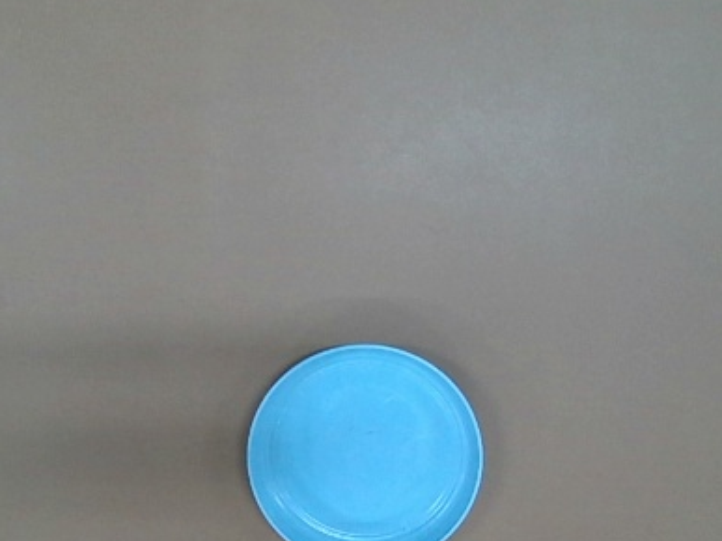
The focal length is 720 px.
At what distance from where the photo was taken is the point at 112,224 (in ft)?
1.982

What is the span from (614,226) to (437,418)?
0.215 metres

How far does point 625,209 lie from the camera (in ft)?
1.987

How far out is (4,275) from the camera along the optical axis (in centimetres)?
60.6

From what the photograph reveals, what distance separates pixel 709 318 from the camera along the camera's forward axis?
0.612 metres

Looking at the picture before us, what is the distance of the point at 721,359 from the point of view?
0.614 metres

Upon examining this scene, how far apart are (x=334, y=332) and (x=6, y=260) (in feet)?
0.942

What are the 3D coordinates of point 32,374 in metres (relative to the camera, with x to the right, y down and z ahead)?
(-0.287, 0.090, 0.612)

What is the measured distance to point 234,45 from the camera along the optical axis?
0.596m

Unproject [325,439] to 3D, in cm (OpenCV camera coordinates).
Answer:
(-3.1, 14.6, 61.4)

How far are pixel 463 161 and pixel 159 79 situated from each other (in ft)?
0.840

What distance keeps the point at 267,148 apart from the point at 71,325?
0.743 feet

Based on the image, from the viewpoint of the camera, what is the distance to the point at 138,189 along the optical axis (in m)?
0.603

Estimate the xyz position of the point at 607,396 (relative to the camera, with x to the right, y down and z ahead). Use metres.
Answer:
(0.209, 0.108, 0.616)

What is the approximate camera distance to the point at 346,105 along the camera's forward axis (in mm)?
599

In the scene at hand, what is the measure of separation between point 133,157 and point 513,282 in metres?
0.332

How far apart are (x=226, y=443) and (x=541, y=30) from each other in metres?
0.427

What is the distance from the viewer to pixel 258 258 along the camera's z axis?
607mm
